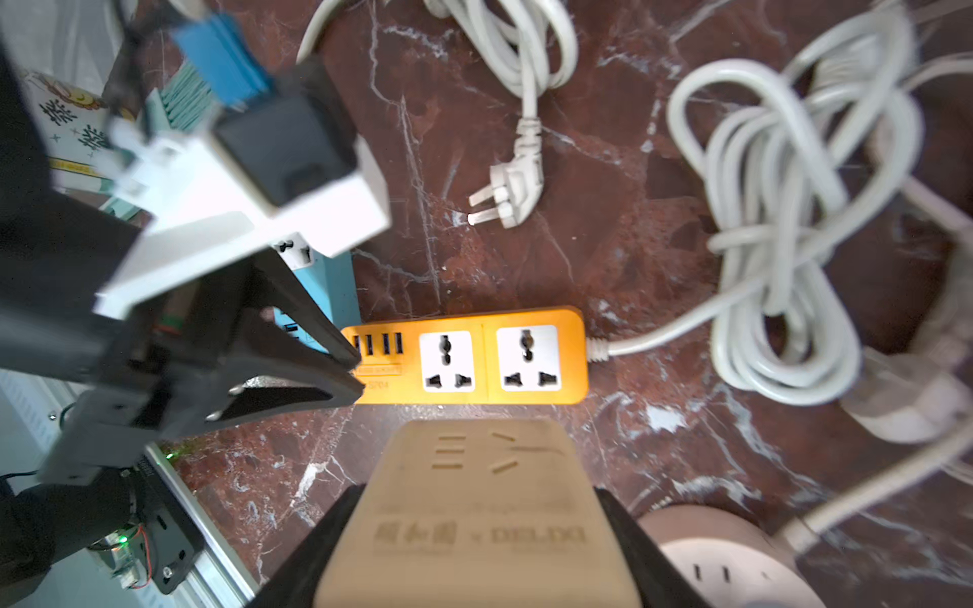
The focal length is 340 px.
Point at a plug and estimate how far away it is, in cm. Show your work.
Position in the image: (515, 188)
Endpoints: (494, 165), (540, 195)
Size in pixels = √((540 - 494)² + (195 - 165)²) = 55 px
Physical size ≈ 3.1 cm
Distance from the camera = focal length · physical size / size in pixels = 340 · 3.1 / 55 = 19.2 cm
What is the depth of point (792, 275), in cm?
14.7
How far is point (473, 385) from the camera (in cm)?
20.3
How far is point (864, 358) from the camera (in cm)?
16.6
